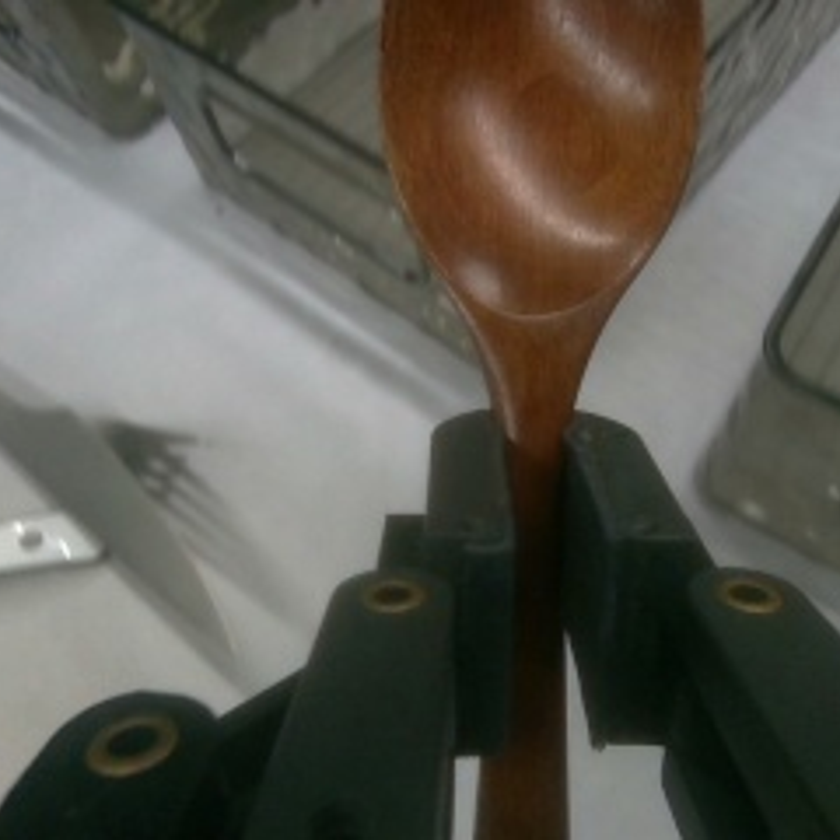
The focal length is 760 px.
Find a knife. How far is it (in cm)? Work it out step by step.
Pixel: (47, 442)
Edges: (10, 459), (56, 411)
Size in pixels = √((56 − 10)² + (459 − 411)²) = 66 px
Physical size ≈ 1.9 cm
Depth = focal length × physical size / size in pixels = 760 × 1.9 / 66 = 21.9 cm
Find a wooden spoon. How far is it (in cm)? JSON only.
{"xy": [537, 89], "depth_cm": 7.9}
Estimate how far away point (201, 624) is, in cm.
21.3
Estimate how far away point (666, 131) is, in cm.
8.1
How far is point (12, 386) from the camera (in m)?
0.25
